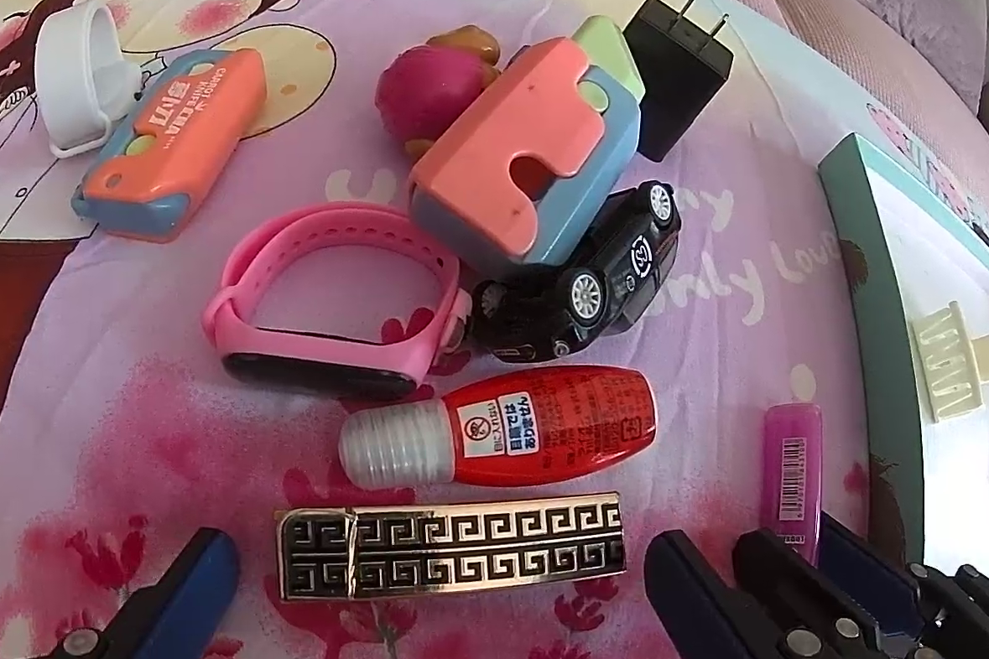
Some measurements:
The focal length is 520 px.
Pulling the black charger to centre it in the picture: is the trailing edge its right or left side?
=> right
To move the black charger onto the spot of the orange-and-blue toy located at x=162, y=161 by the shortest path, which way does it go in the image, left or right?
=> left
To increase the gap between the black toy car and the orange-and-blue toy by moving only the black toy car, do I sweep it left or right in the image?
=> right
